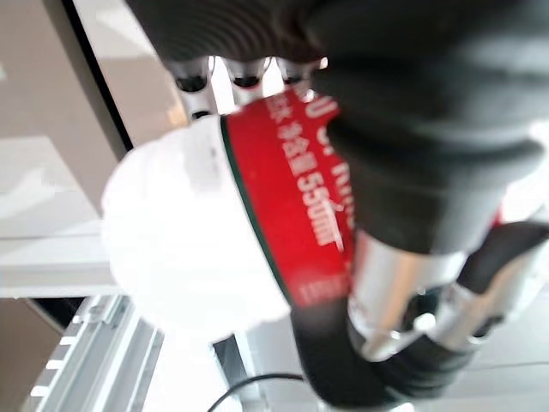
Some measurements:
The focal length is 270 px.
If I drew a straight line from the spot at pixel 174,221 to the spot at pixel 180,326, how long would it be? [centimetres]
3.8 cm

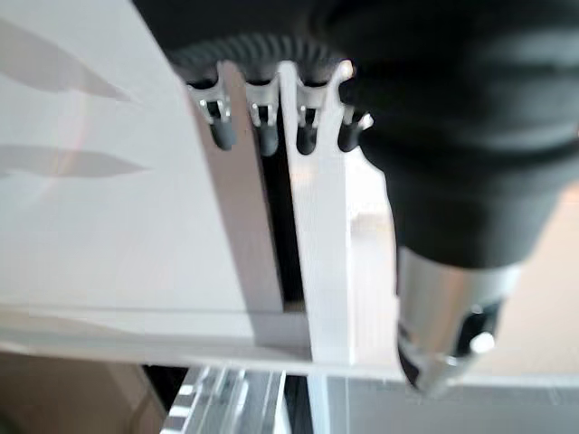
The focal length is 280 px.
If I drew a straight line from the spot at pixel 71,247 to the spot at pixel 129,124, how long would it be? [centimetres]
20.5 cm

